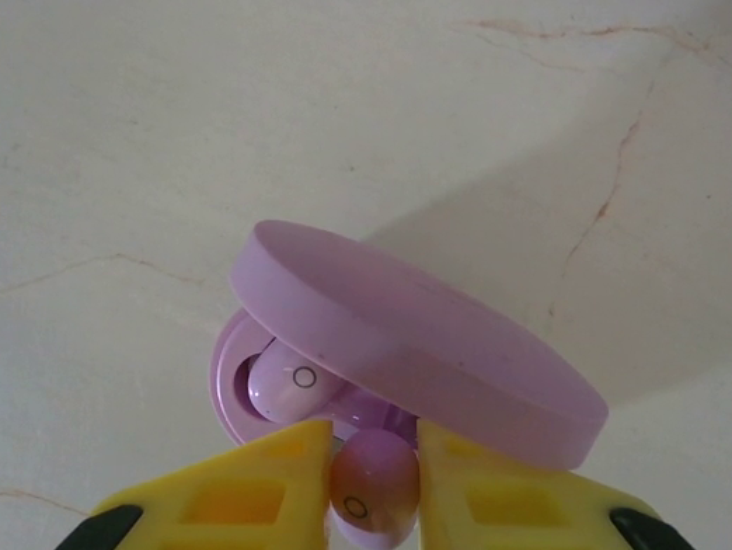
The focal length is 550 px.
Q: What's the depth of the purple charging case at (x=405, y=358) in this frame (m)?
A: Approx. 0.07m
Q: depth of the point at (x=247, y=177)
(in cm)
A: Approx. 11cm
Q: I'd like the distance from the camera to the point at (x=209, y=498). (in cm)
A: Approx. 7cm
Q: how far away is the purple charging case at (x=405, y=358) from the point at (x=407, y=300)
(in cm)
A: Approx. 1cm
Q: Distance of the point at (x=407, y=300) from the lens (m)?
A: Approx. 0.08m
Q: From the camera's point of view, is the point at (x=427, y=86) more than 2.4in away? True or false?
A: True
